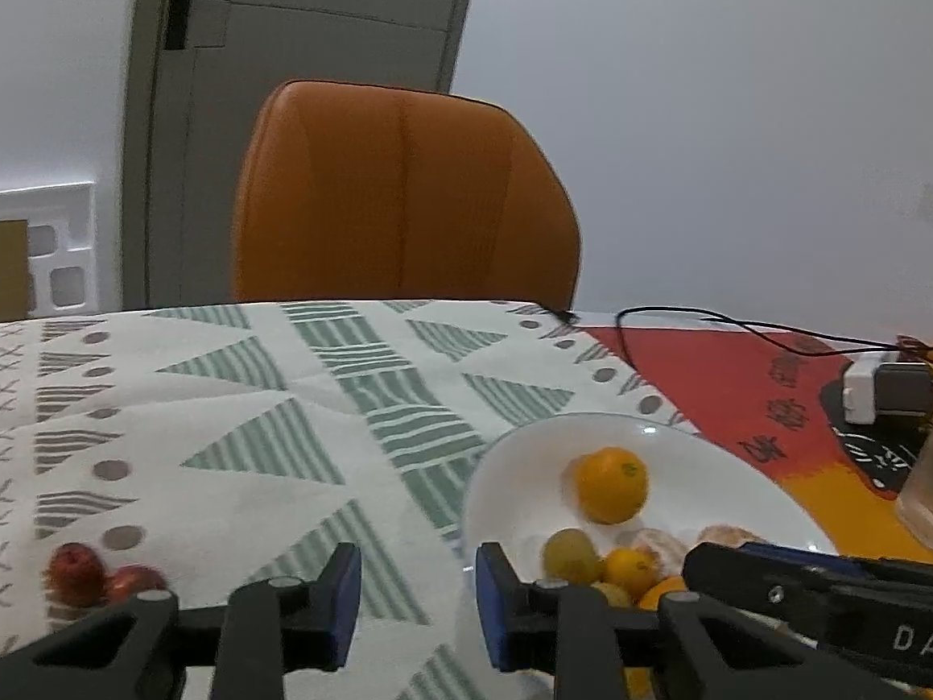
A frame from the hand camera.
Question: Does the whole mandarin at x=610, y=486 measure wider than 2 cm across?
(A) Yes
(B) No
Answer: A

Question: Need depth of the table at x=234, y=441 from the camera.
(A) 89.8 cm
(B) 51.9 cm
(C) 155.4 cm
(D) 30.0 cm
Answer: D

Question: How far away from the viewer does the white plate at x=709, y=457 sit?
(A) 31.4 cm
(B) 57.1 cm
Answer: A

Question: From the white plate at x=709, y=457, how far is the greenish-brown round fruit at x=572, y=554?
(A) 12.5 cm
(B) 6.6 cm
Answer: A

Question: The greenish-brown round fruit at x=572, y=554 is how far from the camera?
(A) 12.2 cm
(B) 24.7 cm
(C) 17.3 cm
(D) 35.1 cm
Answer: B

